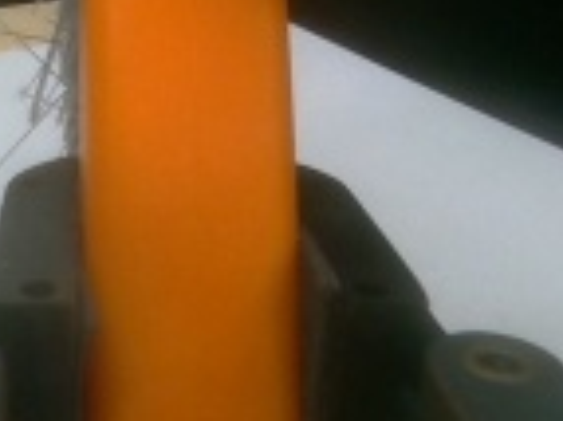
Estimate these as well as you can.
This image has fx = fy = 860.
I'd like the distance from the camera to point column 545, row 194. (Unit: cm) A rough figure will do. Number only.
46
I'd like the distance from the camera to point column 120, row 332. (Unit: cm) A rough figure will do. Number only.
8
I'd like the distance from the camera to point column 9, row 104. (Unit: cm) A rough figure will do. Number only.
40
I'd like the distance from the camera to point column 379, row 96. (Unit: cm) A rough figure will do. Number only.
52
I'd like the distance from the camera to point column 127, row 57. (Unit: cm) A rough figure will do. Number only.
8
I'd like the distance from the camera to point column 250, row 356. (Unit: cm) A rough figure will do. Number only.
9
